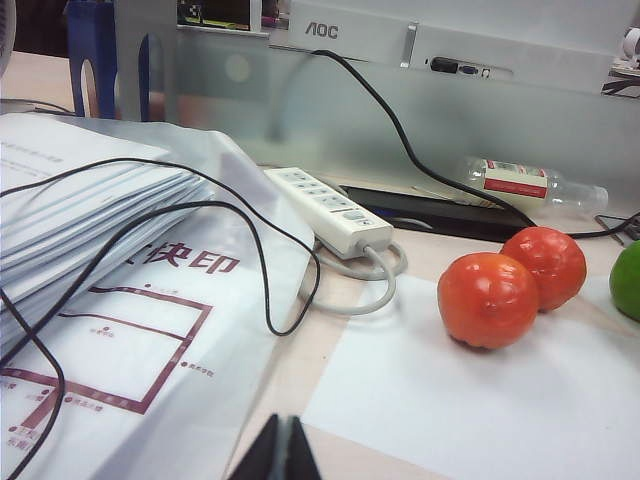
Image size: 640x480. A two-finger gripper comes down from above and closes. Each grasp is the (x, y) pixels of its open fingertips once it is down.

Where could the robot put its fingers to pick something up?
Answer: [[435, 273], [536, 330]]

